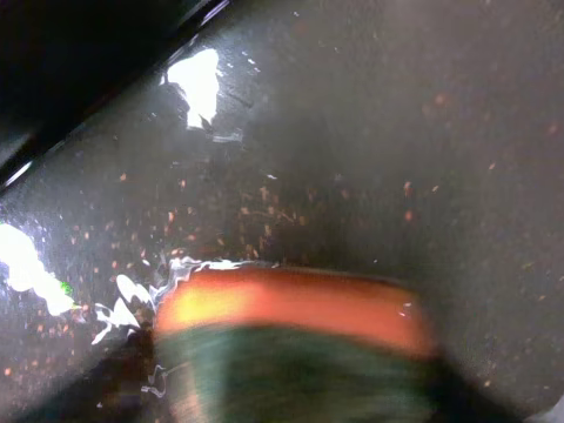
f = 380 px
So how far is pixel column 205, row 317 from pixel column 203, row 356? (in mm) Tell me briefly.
A string stretched from pixel column 205, row 317 to pixel column 203, row 356 would measure 9 mm.
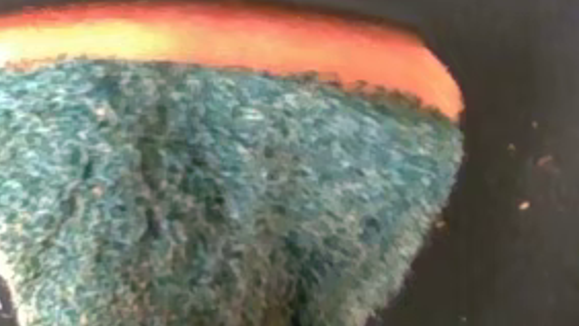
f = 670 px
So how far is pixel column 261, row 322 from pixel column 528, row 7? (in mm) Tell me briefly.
A string stretched from pixel column 261, row 322 to pixel column 528, row 7 would measure 55 mm.
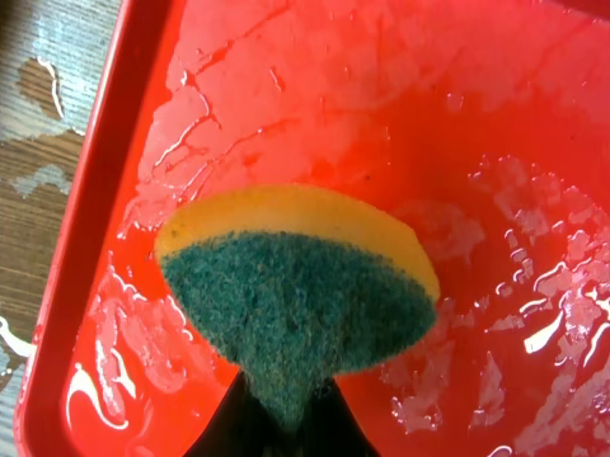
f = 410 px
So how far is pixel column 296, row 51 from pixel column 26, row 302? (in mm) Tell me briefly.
A string stretched from pixel column 296, row 51 to pixel column 26, row 302 would measure 168 mm.
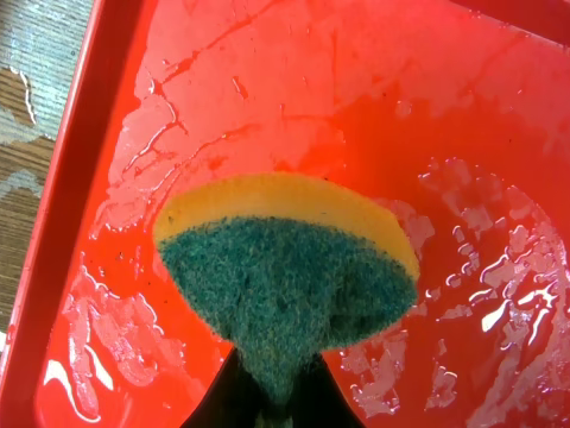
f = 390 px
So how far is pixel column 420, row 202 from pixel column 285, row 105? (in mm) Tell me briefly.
A string stretched from pixel column 420, row 202 to pixel column 285, row 105 would measure 81 mm.
